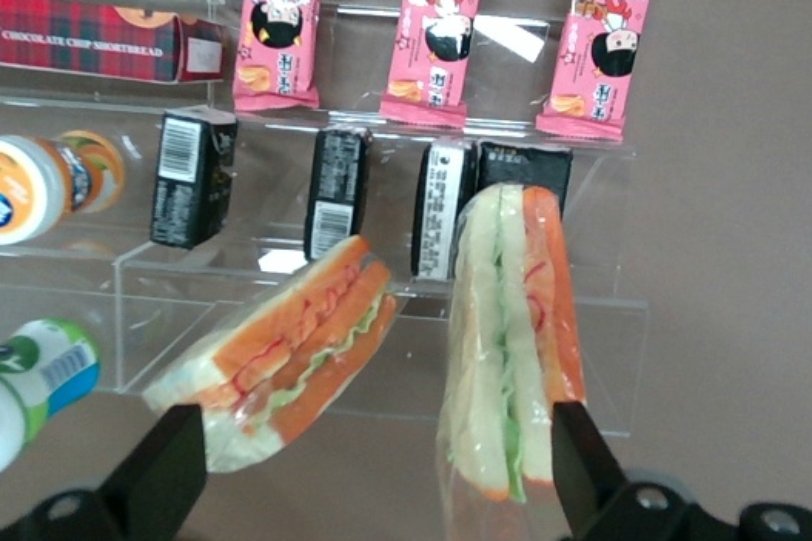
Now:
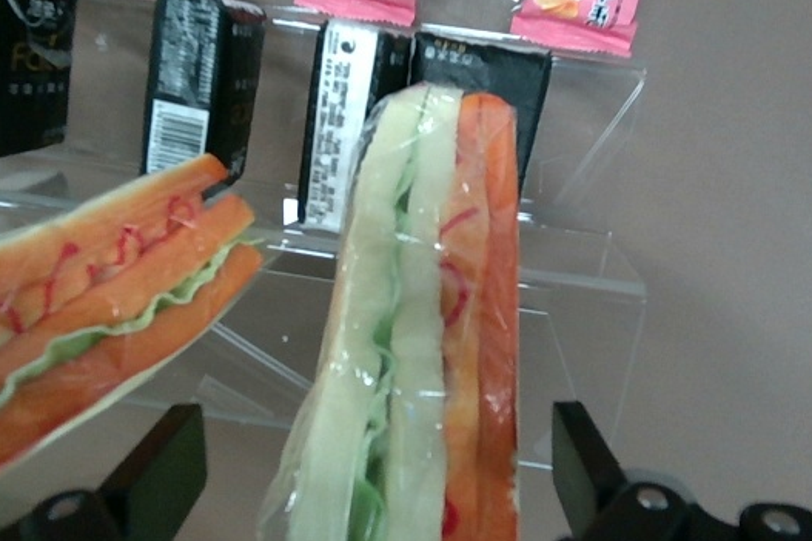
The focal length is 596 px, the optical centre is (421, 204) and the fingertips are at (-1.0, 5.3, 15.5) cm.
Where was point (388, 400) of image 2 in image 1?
[512, 375]
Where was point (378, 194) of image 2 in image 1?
[484, 258]
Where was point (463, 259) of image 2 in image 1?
[540, 293]
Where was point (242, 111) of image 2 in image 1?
[365, 202]
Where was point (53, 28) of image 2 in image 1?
[228, 152]
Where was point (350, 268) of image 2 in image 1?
[476, 303]
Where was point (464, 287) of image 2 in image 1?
[543, 309]
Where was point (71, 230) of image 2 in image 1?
[305, 292]
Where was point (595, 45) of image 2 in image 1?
[597, 132]
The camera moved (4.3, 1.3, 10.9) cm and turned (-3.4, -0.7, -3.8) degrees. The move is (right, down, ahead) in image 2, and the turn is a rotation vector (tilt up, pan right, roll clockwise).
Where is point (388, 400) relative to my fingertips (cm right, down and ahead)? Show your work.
Same point in image 1: (512, 375)
Lens distortion: small
Corrected for the turn = (512, 375) rotated by (3.4, 0.7, 3.8) degrees = (508, 343)
Shift in x = 508 - 388 = 120 px
Pixels from centre = 508 - 421 = 87 px
Depth = (focal length * move right - pixels from centre * move ahead) / shift = (596 * 4.3 - 87 * 10.9) / 120 = (2562.8 - 948.3) / 120 = 1614.5 / 120 = 13.5 cm
Right of the camera = (x - centre x) * depth / focal length = (388 - 421) * 13.5 / 596 = -0.7 cm
Down from the camera = (y - centre y) * depth / focal length = (400 - 204) * 13.5 / 596 = 4.4 cm
From the fingertips = (right, down, depth) - fingertips = (-0.7, 4.4, 13.5) - (-1.0, 5.3, 15.5) = (0.3, -0.9, -2.0) cm
Between the fingers? maybe
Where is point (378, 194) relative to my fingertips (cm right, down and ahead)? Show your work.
Same point in image 1: (484, 258)
Lens distortion: small
Corrected for the turn = (484, 258) rotated by (3.4, 0.7, 3.8) degrees = (489, 227)
Shift in x = 489 - 378 = 111 px
Pixels from centre = 489 - 421 = 68 px
Depth = (focal length * move right - pixels from centre * move ahead) / shift = (596 * 4.3 - 68 * 10.9) / 111 = (2562.8 - 741.2) / 111 = 1821.6 / 111 = 16.4 cm
Right of the camera = (x - centre x) * depth / focal length = (378 - 421) * 16.4 / 596 = -1.2 cm
Down from the camera = (y - centre y) * depth / focal length = (194 - 204) * 16.4 / 596 = -0.3 cm
From the fingertips = (right, down, depth) - fingertips = (-1.2, -0.3, 16.4) - (-1.0, 5.3, 15.5) = (-0.2, -5.6, 0.9) cm
Between the fingers? no
